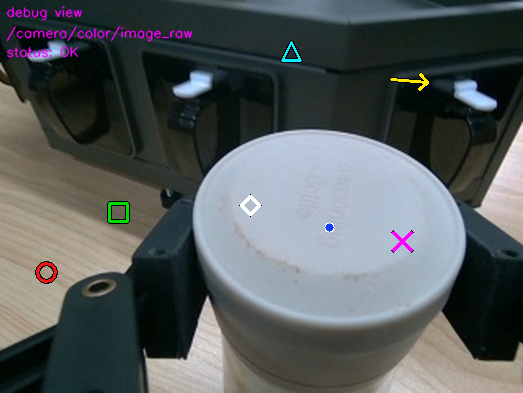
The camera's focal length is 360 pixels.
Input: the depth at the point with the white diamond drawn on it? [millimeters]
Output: 76
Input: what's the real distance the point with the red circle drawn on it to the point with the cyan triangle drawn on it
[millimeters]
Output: 187
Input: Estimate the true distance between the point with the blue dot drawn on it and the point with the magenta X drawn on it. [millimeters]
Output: 15
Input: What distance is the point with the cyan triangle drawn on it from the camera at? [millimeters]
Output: 146
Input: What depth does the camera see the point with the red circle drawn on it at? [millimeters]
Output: 216
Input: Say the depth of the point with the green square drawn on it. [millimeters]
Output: 254
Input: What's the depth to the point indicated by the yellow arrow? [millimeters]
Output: 156
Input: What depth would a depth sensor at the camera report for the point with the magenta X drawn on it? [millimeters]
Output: 69
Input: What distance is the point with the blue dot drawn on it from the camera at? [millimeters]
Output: 71
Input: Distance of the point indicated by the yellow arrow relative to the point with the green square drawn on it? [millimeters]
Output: 210
